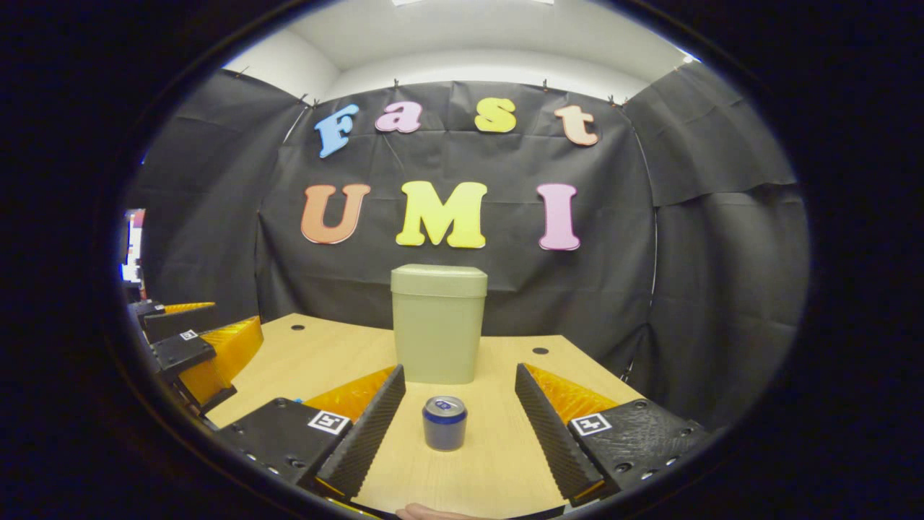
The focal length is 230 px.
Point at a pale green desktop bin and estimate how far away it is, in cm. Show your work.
Pixel: (437, 291)
Opposite edges: (394, 322), (481, 326)
Apparent size = sqrt((481 - 394)**2 + (326 - 322)**2) = 87 px
True size ~ 18.3 cm
Depth = focal length * true size / apparent size = 230 * 18.3 / 87 = 48.4 cm
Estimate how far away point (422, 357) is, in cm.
46.2
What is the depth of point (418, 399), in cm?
40.4
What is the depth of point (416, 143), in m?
0.861
